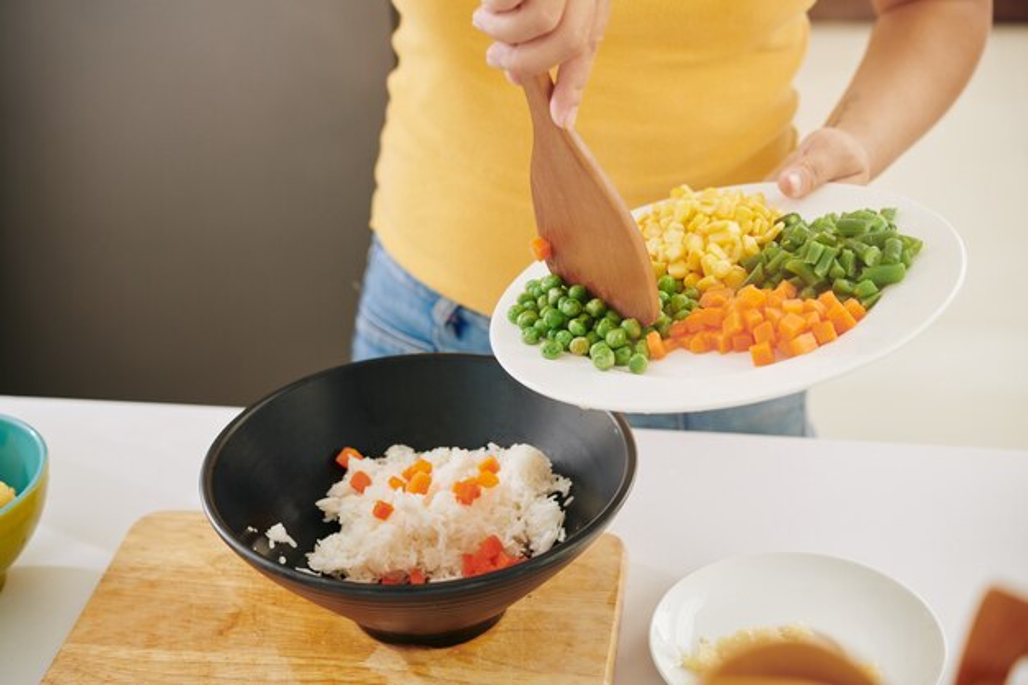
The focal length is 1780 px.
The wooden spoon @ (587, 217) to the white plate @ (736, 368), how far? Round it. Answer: About 0.12 metres
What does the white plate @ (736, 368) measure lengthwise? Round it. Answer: About 0.24 metres
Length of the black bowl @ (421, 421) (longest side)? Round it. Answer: About 0.25 metres
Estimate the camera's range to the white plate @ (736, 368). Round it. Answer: About 0.94 metres
